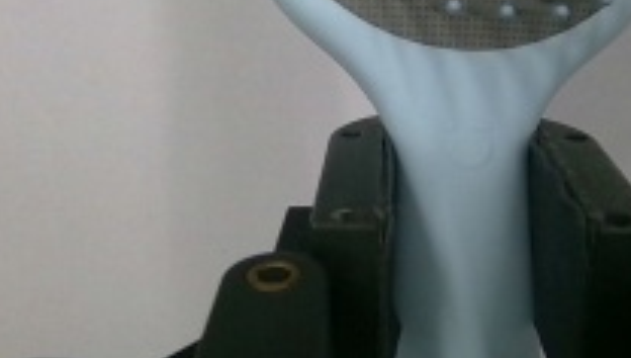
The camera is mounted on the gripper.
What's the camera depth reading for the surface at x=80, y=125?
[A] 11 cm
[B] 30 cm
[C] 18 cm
C
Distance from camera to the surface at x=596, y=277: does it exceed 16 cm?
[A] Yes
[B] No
B
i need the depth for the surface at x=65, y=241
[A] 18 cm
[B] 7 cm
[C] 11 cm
A
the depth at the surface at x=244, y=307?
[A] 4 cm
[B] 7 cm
B
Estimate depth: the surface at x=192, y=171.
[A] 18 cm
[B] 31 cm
A
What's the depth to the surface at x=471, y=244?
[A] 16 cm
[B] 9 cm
B
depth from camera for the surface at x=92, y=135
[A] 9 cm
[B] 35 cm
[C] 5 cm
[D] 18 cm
D
